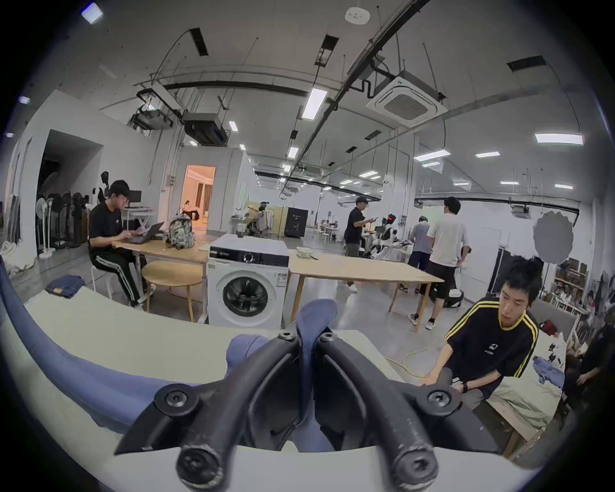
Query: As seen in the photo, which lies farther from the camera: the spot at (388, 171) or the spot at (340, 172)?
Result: spot at (340, 172)
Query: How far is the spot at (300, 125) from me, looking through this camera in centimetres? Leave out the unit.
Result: 676
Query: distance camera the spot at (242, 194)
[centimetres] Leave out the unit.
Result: 660
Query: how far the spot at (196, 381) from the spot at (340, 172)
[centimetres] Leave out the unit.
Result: 917
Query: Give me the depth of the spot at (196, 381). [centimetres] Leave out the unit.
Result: 42
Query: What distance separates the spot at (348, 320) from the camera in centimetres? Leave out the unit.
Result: 214
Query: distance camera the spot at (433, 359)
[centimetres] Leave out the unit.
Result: 135
